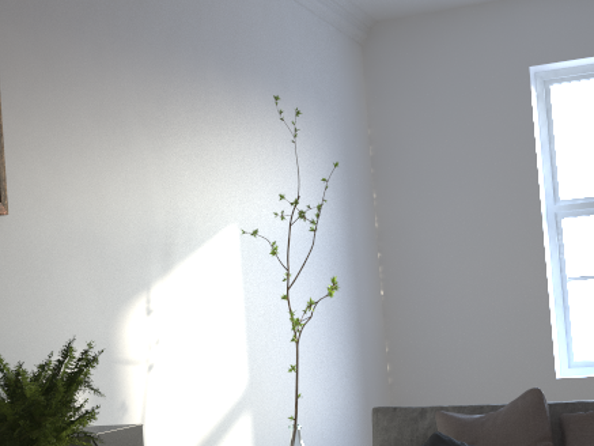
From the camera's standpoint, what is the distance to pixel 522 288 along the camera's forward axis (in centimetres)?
671

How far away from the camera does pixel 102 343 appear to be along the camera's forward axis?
12.5 feet

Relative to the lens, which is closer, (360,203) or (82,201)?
(82,201)

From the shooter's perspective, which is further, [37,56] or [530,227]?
[530,227]

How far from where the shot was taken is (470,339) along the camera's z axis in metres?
6.78

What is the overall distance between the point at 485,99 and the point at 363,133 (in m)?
0.70

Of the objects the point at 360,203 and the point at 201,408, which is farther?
the point at 360,203

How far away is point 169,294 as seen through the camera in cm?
431

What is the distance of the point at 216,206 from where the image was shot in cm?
481

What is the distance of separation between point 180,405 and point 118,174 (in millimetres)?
877

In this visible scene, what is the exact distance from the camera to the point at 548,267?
673cm

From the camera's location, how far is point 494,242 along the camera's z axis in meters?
6.77

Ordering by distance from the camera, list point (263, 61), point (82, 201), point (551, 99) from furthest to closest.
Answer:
1. point (551, 99)
2. point (263, 61)
3. point (82, 201)

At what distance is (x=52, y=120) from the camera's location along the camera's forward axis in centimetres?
366

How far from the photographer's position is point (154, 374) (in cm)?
413

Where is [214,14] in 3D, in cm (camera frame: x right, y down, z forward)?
(-34, -86, 499)

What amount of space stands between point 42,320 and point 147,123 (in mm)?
1052

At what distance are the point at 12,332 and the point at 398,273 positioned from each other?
152 inches

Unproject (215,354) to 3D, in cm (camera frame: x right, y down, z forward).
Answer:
(-32, 51, 464)

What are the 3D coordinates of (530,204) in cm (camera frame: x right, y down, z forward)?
(127, -10, 672)

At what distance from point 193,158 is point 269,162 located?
84cm

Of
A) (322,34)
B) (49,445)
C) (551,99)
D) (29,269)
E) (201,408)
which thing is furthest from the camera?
(551,99)

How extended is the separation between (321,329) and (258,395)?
0.93m
